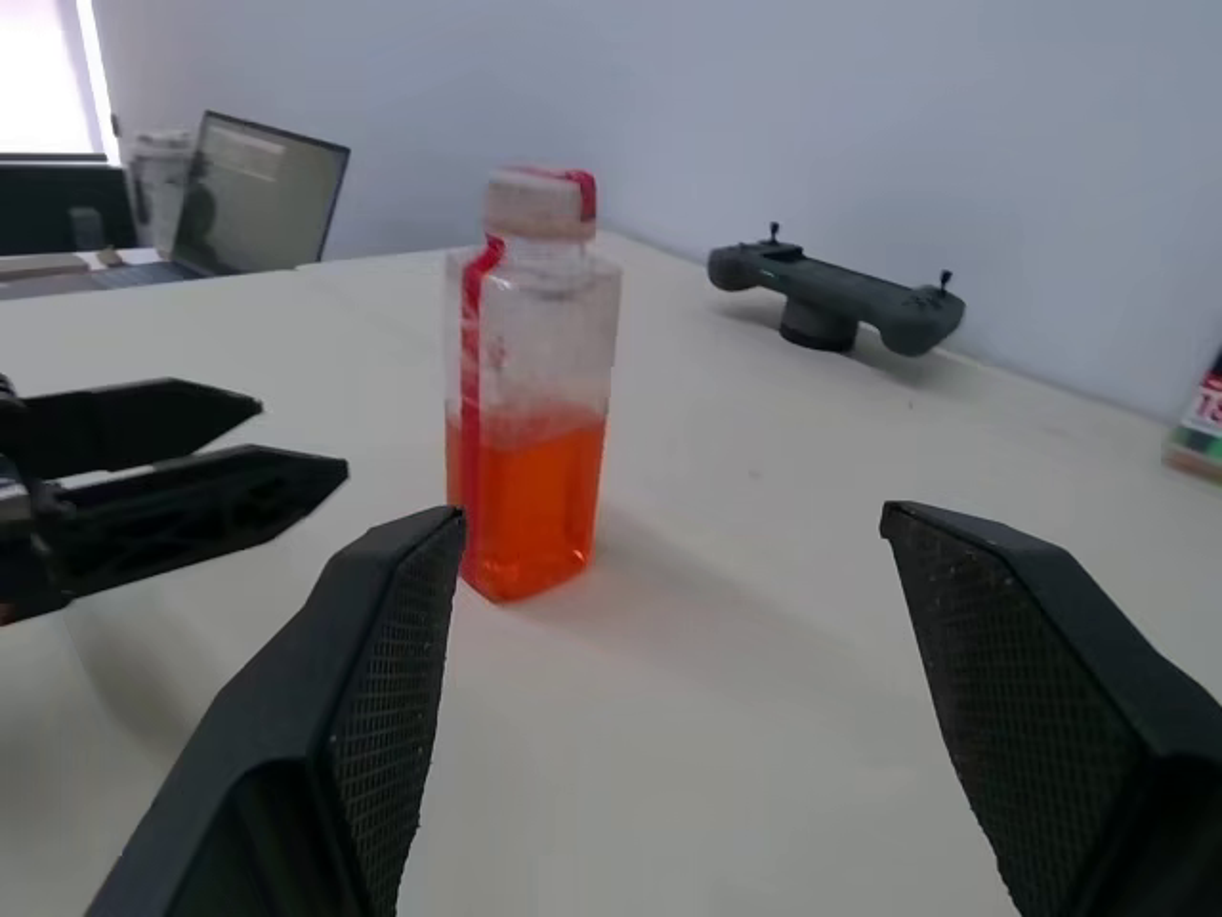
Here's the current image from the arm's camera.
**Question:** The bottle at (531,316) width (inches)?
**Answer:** roughly 2.5 inches

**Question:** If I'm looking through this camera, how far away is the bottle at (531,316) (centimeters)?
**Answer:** Around 26.3 centimeters.

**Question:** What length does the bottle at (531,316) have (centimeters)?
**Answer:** It's about 16.4 centimeters long.

